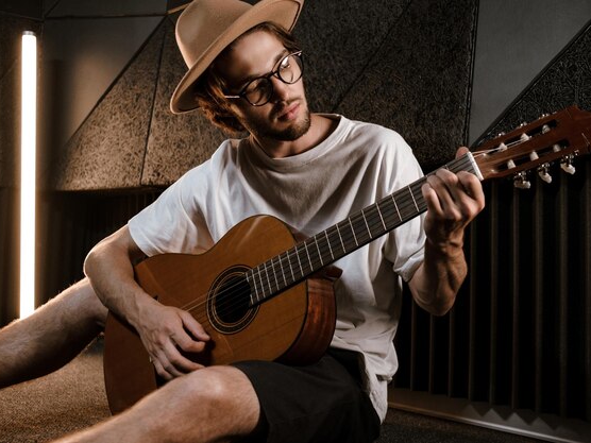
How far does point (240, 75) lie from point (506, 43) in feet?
2.94

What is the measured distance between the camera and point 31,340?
1.97 meters

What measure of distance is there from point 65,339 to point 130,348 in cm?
36

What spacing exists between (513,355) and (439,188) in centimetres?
112

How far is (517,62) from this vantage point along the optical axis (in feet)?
6.70

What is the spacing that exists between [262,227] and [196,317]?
0.94ft

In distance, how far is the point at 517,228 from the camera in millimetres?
2143

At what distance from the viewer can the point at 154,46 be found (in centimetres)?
335

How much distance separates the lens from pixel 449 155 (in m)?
2.19

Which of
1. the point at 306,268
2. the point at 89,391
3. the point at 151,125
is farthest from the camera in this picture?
the point at 151,125

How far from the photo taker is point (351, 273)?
1.59 metres

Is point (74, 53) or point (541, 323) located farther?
point (74, 53)

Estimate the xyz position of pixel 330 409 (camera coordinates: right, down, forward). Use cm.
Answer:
(7, 39, 138)

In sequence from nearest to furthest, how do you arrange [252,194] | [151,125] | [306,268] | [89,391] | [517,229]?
[306,268] → [252,194] → [517,229] → [89,391] → [151,125]

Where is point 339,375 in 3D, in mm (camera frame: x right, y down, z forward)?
(96, 334, 1450)

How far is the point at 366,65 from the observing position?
244cm

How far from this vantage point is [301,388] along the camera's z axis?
135 centimetres

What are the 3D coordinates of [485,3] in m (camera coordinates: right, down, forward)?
(0.60, -0.69, 2.12)

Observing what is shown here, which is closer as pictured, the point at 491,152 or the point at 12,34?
the point at 491,152

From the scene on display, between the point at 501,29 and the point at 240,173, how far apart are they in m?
0.96

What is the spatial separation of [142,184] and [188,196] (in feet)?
4.73

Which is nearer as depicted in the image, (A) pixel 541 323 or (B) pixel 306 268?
(B) pixel 306 268

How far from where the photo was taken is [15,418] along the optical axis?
2.22 meters
